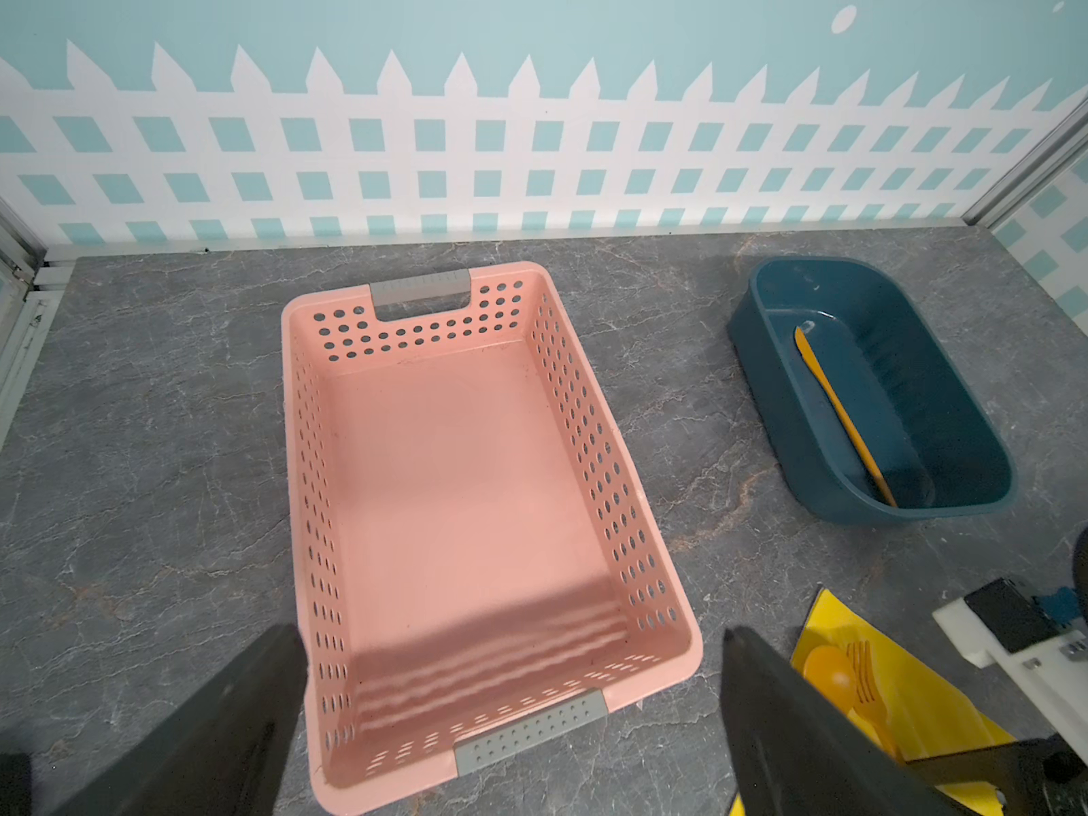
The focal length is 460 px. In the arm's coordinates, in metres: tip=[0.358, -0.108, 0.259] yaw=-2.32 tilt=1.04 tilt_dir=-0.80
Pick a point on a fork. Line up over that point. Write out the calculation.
Fork: at (870, 706)
Spot straight below the gripper: (468, 693)
Error right in the picture ≈ 0.281 m
Error up in the picture ≈ -0.009 m
Picture right, in the arm's axes = (cos(yaw), sin(yaw)) = (cos(-2.32), sin(-2.32)) = (-0.681, -0.732)
Picture up, in the arm's axes = (-sin(yaw), cos(yaw)) = (0.732, -0.681)
Move = error right · picture right + error up · picture up = 0.281 · (-0.681, -0.732) + (-0.009) · (0.732, -0.681) = (-0.198, -0.200) m
New position = tip + move = (0.358, -0.108) + (-0.198, -0.200) = (0.160, -0.308) m
Length of the move = √((-0.198)² + (-0.200)²) = 0.281 m
Lined up already (within 0.02 m)? 0.281 ≥ 0.02, so no
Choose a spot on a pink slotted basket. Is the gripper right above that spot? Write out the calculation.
Pink slotted basket: at (494, 610)
Spot straight below the gripper: (468, 693)
Error right in the picture ≈ 0.016 m
Error up in the picture ≈ 0.048 m
Picture right, in the arm's axes = (cos(yaw), sin(yaw)) = (cos(-2.32), sin(-2.32)) = (-0.681, -0.732)
Picture up, in the arm's axes = (-sin(yaw), cos(yaw)) = (0.732, -0.681)
Move = error right · picture right + error up · picture up = 0.016 · (-0.681, -0.732) + 0.048 · (0.732, -0.681) = (0.024, -0.044) m
New position = tip + move = (0.358, -0.108) + (0.024, -0.044) = (0.382, -0.152) m
Length of the move = √(0.024² + (-0.044)²) = 0.050 m
Lined up (within 0.02 m)? 0.050 ≥ 0.02, so no
